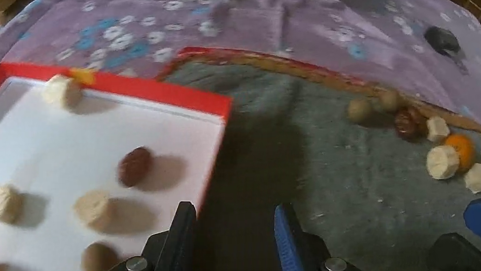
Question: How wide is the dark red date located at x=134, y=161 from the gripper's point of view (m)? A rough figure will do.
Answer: approx. 0.02 m

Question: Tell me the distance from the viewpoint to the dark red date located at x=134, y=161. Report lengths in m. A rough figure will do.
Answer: approx. 0.18 m

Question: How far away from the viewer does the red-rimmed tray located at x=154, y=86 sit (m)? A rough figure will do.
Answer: approx. 0.21 m

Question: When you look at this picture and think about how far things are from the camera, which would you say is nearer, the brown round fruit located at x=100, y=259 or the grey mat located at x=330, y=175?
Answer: the brown round fruit

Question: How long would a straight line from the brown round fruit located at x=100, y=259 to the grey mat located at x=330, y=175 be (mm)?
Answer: approx. 169 mm

